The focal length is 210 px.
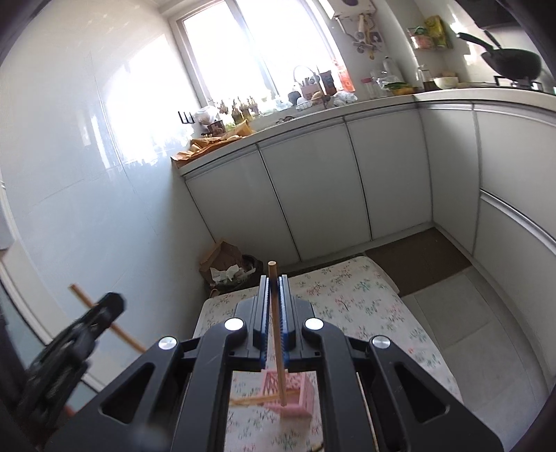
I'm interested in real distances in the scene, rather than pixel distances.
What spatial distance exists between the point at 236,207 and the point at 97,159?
2.182 ft

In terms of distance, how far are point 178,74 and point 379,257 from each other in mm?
1749

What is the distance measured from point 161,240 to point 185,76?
130.9 cm

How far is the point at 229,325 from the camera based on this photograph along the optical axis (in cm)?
7.7

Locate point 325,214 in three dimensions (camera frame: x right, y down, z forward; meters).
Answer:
(0.240, -0.077, 0.996)

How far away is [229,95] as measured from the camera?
1.328 m

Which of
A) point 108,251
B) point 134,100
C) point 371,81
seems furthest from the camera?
point 371,81

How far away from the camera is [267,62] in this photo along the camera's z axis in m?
1.204

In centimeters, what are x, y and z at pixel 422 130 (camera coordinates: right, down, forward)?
(71.1, -47.9, 76.1)

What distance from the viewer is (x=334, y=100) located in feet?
3.570

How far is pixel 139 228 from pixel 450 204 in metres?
1.294

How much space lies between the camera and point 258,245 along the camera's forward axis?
109.4 centimetres

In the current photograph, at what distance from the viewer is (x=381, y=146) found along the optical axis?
82.9cm

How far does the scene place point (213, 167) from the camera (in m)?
0.927

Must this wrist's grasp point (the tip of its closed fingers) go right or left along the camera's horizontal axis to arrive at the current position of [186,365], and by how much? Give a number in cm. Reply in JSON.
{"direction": "left", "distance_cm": 3.3}

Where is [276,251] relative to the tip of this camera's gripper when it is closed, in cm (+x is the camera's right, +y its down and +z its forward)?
(0.9, 7.3, 97.6)

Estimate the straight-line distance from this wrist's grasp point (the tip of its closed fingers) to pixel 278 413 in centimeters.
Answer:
36.3

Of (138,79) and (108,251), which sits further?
(138,79)

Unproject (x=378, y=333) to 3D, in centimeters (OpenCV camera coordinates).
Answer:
(23.2, 23.1, 39.8)

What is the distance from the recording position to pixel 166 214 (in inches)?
30.91

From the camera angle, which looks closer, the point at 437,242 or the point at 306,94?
the point at 437,242

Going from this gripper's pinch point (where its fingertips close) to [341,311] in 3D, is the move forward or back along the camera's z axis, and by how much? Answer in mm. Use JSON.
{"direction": "forward", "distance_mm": 366}

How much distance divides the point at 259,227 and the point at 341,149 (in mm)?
536

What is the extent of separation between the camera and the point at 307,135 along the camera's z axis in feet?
2.765

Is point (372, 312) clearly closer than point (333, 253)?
Yes

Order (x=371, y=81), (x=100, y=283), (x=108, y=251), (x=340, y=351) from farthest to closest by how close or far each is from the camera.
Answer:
(x=371, y=81) > (x=108, y=251) > (x=100, y=283) > (x=340, y=351)

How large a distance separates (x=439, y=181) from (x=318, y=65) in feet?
3.679
